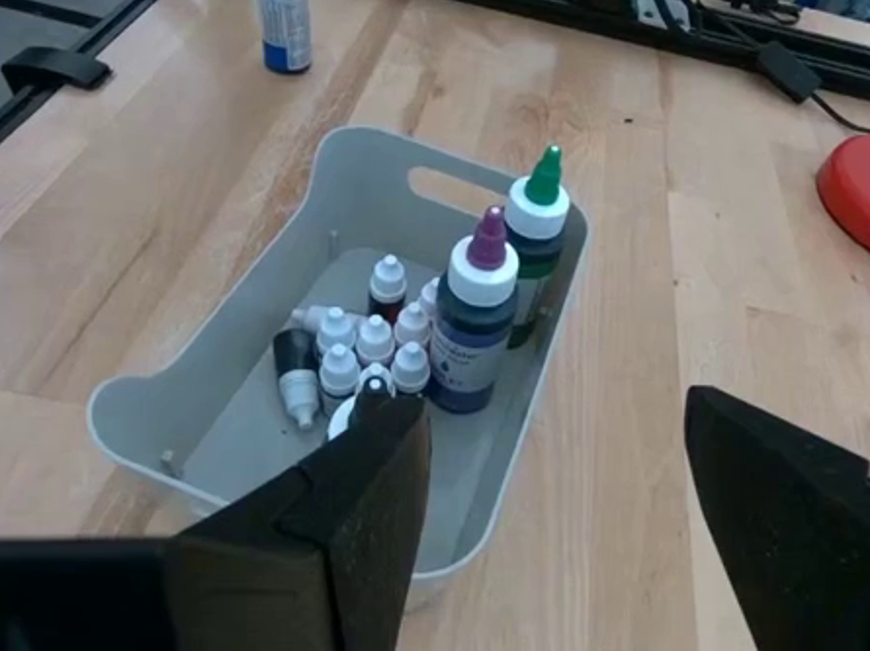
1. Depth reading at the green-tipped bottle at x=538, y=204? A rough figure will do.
~270 mm.
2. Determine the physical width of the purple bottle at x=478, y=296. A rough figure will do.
~32 mm.
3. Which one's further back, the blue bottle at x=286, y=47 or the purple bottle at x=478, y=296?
The blue bottle.
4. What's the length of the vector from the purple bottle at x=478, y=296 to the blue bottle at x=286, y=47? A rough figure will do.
~300 mm.
